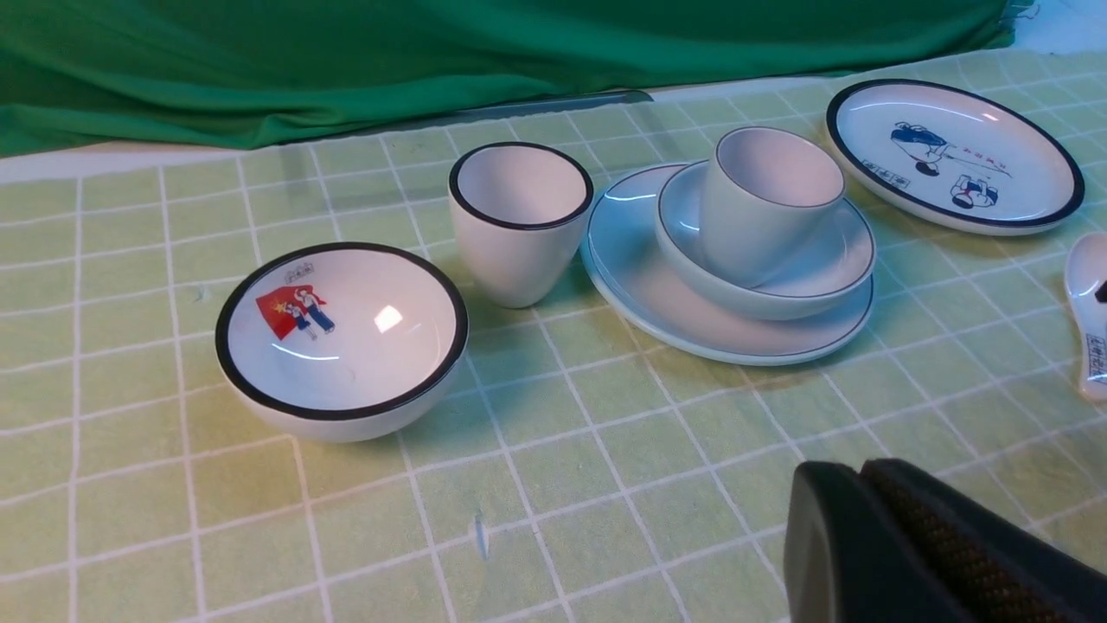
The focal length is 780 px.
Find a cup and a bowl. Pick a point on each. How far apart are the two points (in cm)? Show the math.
Cup: at (521, 187), depth ≈ 44.1 cm
Bowl: at (343, 321), depth ≈ 41.1 cm
Difference across the image ≈ 11.9 cm
Depth difference = 44.1 - 41.1 = 3.0 cm
Straight-line distance = √(difference across the image² + depth difference²) = √(11.9² + 3.0²) = 12.3 cm
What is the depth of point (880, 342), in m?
0.466
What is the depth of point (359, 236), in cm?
48.1
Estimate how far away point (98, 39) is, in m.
0.490
